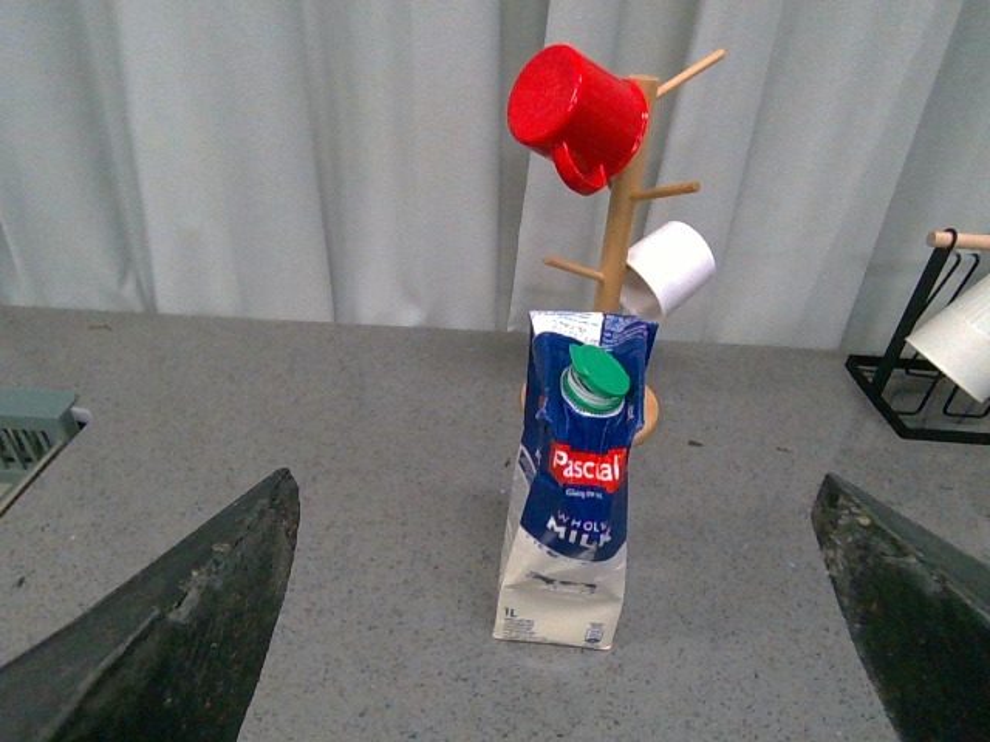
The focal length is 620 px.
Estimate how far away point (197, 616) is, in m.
0.071
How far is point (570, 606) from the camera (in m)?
0.357
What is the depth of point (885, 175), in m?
0.612
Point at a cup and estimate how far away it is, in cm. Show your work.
Pixel: (576, 115)
Edges: (526, 66), (629, 160)
Size in pixels = √((629 - 526)² + (160 - 66)²) = 139 px
Actual size ≈ 9.2 cm
Depth = focal length × actual size / size in pixels = 620 × 9.2 / 139 = 41.0 cm
